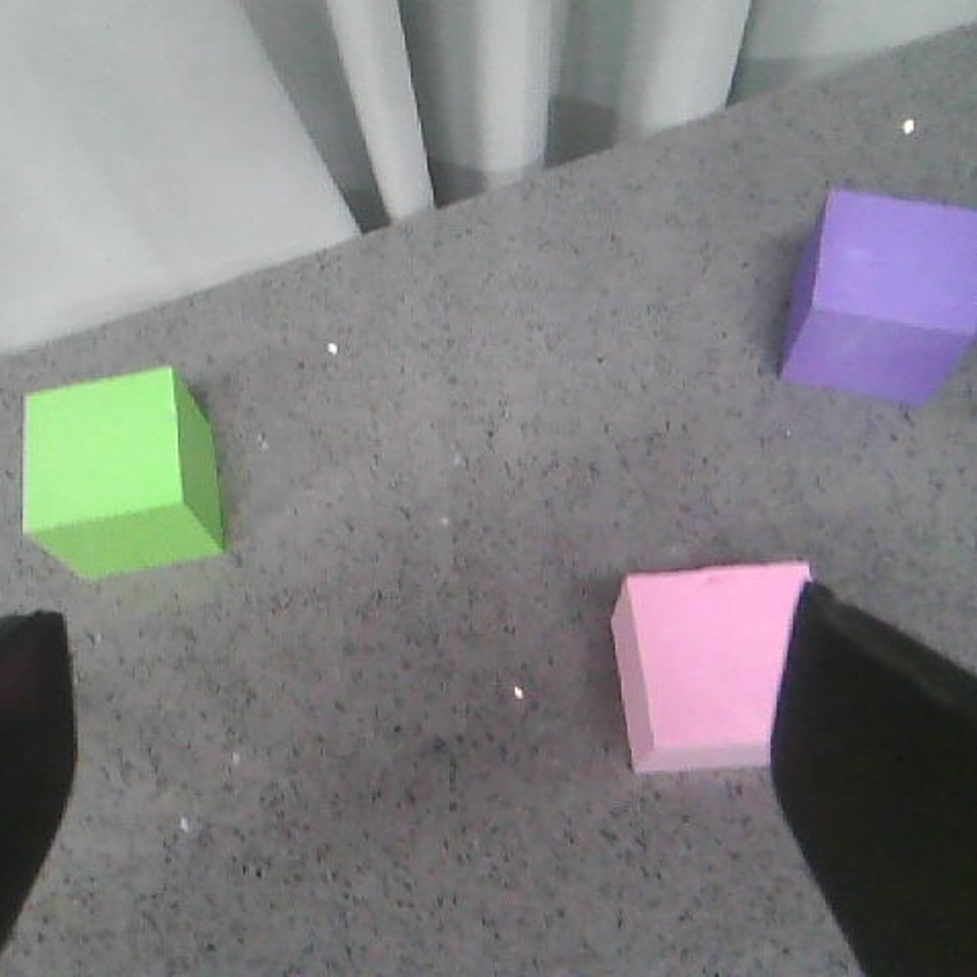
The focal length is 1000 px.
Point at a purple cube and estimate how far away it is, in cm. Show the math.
Pixel: (888, 287)
Edges: (873, 394), (902, 202)
Apparent span = sqrt((902 - 873)**2 + (394 - 202)**2) = 194 px
Actual span ~ 7.8 cm
Distance = focal length * actual span / apparent span = 1000 * 7.8 / 194 = 40.2 cm
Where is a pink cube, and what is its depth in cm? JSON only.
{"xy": [700, 638], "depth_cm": 33.5}
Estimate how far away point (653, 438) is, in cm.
43.2
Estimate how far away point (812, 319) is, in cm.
39.2
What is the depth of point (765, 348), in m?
0.446
